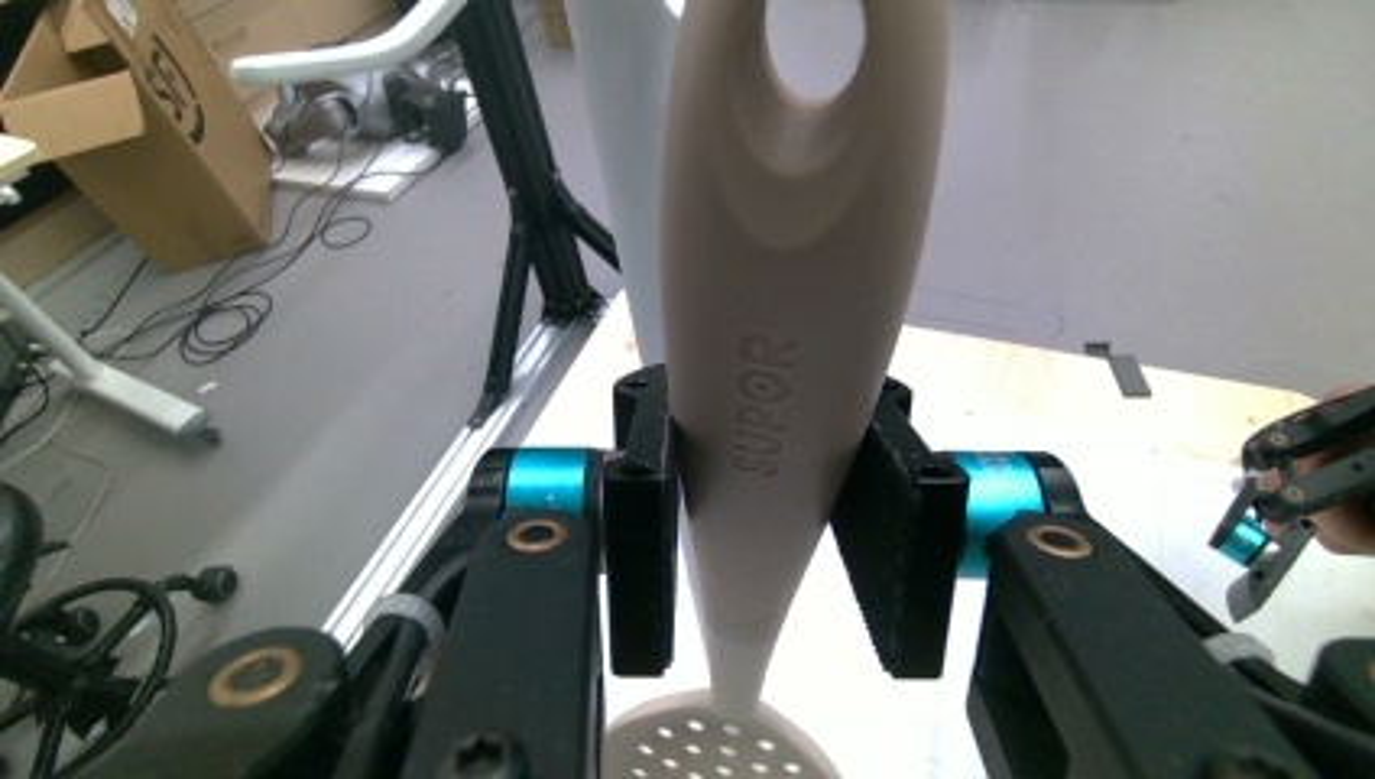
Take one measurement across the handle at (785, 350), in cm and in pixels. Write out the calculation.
Actual span ≈ 2.6 cm
Edge pixels: (666, 345), (889, 356)
Span in the image = √((889 − 666)² + (356 − 345)²) = 223 px
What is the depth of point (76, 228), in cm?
206.6
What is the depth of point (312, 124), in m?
2.15
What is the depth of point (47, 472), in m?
1.48
